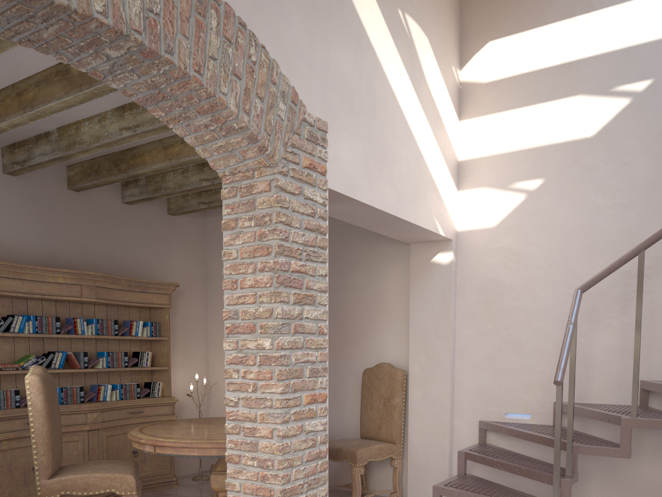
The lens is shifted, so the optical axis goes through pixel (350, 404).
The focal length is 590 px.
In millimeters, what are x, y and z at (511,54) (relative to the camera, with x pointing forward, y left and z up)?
(4506, -1237, 2698)

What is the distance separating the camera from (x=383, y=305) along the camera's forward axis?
5269 mm

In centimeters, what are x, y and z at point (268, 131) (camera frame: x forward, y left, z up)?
(281, 39, 131)

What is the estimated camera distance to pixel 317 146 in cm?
316

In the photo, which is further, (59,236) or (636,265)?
(59,236)

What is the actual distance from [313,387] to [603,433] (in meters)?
2.39

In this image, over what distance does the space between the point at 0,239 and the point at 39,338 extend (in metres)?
0.81

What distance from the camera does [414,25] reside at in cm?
403

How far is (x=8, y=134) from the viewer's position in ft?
14.0

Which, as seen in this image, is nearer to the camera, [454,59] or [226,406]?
[226,406]

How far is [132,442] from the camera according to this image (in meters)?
4.24

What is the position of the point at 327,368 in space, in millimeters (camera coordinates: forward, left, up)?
(3331, 133, 208)

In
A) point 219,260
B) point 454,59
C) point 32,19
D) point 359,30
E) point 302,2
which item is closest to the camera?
point 32,19

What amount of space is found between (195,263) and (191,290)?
30cm

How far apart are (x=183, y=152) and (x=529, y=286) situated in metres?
2.77

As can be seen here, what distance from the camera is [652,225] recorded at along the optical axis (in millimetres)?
4081

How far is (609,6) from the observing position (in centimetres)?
412

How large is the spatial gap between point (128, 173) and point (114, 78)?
2.29 metres

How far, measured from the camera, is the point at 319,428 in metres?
3.30

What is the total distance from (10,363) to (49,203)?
4.54 feet

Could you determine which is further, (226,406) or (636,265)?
(636,265)

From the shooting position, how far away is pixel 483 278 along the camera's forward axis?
4757mm

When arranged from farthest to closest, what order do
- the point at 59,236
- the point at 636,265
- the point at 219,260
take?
the point at 219,260
the point at 59,236
the point at 636,265
